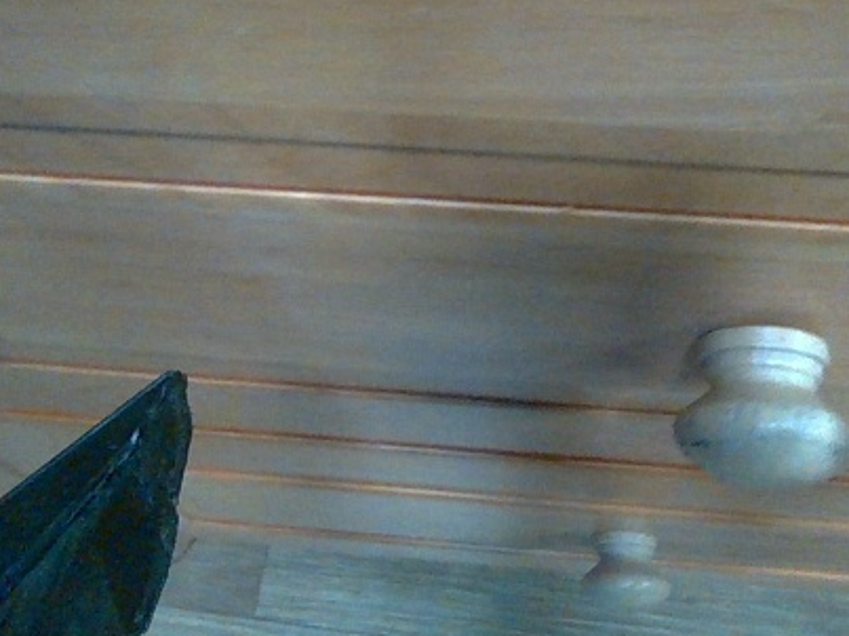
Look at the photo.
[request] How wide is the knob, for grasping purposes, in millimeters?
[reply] 17 mm
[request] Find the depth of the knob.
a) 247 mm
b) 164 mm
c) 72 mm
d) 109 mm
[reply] d
